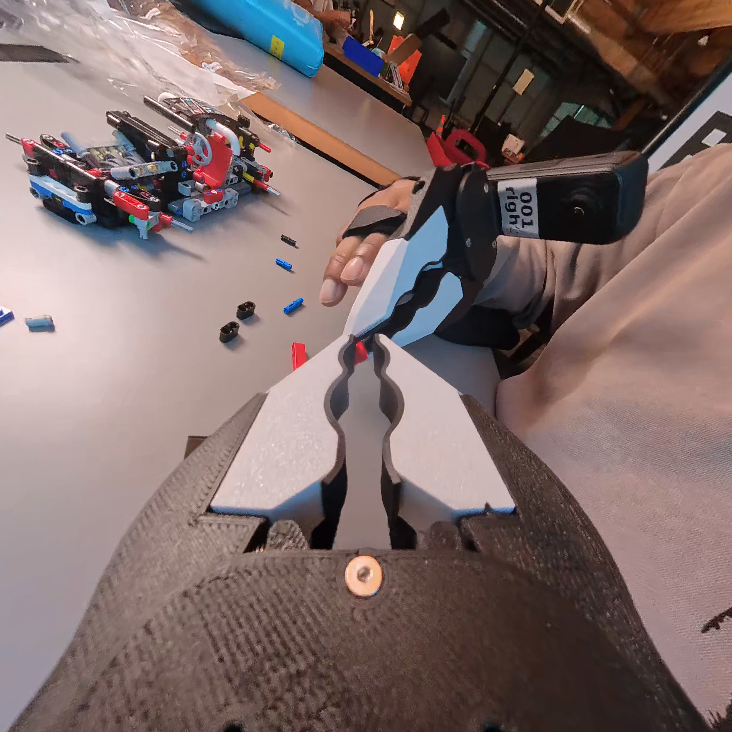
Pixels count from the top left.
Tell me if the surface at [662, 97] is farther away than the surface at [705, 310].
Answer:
Yes.
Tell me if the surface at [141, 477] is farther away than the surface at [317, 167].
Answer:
No.
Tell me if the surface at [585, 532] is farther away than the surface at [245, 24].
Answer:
No.
